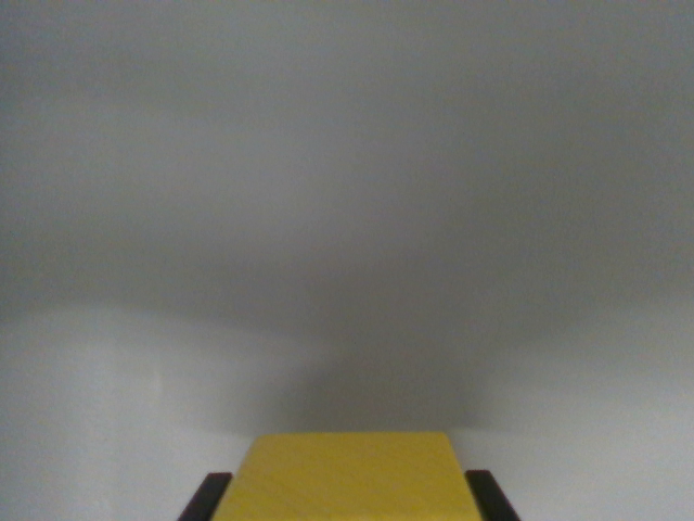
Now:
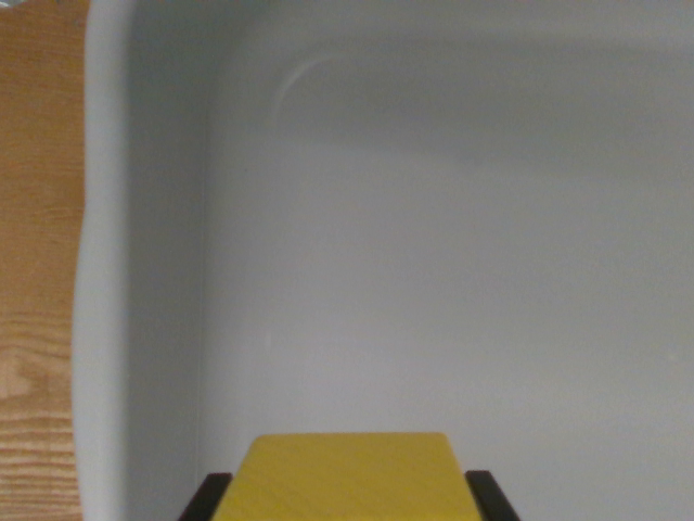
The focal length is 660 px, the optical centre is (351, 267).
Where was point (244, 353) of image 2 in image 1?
[98, 406]
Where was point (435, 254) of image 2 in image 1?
[552, 178]
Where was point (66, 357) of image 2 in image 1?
out of view
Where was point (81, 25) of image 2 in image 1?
out of view
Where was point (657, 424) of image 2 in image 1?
out of view
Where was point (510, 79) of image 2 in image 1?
out of view
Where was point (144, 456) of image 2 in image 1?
out of view
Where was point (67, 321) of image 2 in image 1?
out of view
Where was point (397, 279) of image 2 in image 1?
[460, 237]
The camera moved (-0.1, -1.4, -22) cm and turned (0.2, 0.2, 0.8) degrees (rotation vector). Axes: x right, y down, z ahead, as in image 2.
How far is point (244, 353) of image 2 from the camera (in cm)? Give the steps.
Same point in image 1: (98, 406)
Lens distortion: small
With the camera's turn undone = (98, 406) rotated by (-0.2, -0.2, -0.8) degrees = (97, 412)
Parallax in x = 97 - 244 = -147 px
Pixels from centre = 97 - 351 = -254 px
Depth = (focal length * move right - pixels from centre * move ahead) / parallax = (660 * (-0.1) - (-254) * (-22)) / (-147) = (-66 - 5588) / (-147) = -5654 / (-147) = 38.5 cm
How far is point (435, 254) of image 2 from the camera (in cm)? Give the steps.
Same point in image 1: (552, 178)
Lens distortion: small
With the camera's turn undone = (552, 178) rotated by (-0.2, -0.2, -0.8) degrees = (548, 178)
Parallax in x = 548 - 435 = 113 px
Pixels from centre = 548 - 351 = 197 px
Depth = (focal length * move right - pixels from centre * move ahead) / parallax = (660 * (-0.1) - 197 * (-22)) / 113 = (-66 - (-4334)) / 113 = 4268 / 113 = 37.8 cm
